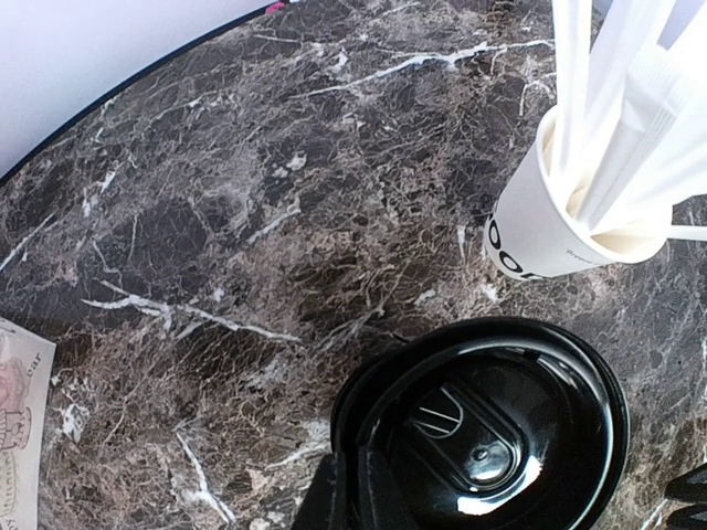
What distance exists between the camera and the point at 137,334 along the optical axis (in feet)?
0.772

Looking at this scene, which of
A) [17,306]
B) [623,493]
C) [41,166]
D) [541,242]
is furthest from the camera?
[41,166]

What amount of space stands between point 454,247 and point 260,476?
201 millimetres

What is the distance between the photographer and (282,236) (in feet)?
0.831

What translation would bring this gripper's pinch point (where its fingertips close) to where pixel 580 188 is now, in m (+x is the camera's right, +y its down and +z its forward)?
(0.102, -0.088, 0.050)

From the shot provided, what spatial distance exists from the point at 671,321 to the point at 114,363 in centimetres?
44.8

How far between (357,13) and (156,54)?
20.4 cm

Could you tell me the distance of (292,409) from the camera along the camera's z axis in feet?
0.744

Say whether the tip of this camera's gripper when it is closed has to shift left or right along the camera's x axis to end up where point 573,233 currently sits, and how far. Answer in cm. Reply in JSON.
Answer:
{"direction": "right", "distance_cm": 9.7}

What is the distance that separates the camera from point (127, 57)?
29.0 centimetres

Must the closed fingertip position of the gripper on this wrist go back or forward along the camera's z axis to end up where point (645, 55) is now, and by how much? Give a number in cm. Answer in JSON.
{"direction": "back", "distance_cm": 3.9}

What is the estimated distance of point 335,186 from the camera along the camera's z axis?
0.263 meters

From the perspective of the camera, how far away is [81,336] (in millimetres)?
233

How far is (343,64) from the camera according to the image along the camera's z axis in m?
0.291

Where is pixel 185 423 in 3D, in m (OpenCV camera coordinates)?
(-0.106, 0.104, 0.222)

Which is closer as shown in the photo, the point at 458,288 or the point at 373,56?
the point at 458,288

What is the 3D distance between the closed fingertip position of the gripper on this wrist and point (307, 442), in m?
0.144

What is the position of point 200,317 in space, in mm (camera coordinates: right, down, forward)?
(-96, 34, 239)

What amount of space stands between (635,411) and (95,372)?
0.415 meters

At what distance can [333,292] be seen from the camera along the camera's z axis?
245mm

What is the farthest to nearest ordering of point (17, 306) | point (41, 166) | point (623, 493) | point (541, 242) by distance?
point (41, 166), point (17, 306), point (623, 493), point (541, 242)

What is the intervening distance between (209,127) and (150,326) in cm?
15.8

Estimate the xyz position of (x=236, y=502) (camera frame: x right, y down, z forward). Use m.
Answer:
(-0.071, 0.156, 0.210)

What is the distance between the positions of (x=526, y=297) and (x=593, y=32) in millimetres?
349

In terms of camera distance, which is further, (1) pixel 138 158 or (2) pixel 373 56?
(2) pixel 373 56

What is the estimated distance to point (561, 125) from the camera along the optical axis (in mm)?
117

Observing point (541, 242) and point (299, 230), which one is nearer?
point (541, 242)
